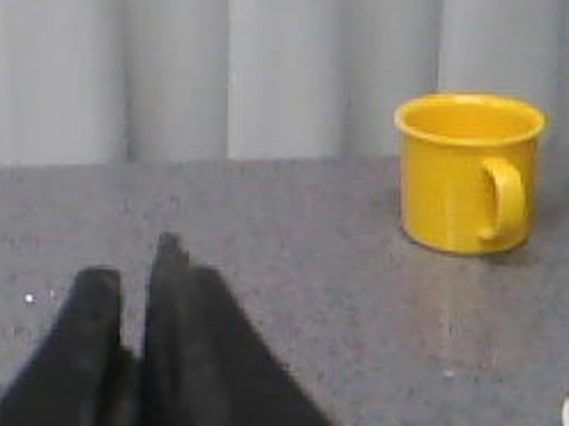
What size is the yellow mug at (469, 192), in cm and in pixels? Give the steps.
True size: about 9.2 cm
Edges: (469, 95), (469, 254)
Apparent size = 254 - 95 = 159 px
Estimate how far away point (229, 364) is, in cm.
9.5
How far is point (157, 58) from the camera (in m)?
0.750
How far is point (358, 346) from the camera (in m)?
0.523
